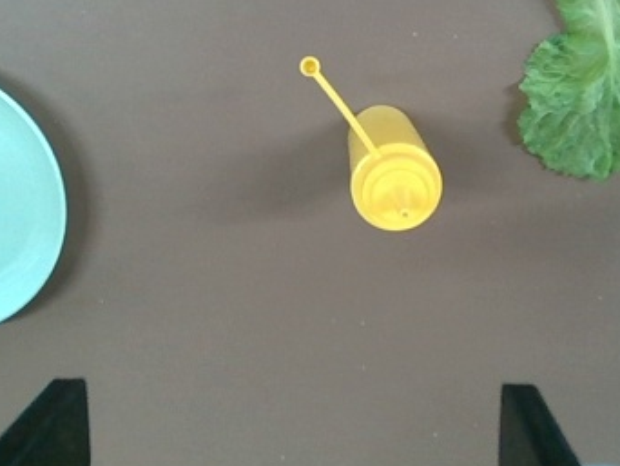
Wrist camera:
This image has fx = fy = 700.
(1) In the frame, is the yellow squeeze bottle left or right of the gripper jaws?
Solution: right
(2) Vertical direction only, in the image: which way is the green lettuce leaf from the yellow squeeze bottle, up or down?
Solution: up
(3) In terms of horizontal position, is the gripper to the right of the green lettuce leaf?
Solution: no
(4) Would a 3.2 inches advance along the gripper axis move the fingertips beyond the level of the yellow squeeze bottle?
Solution: no
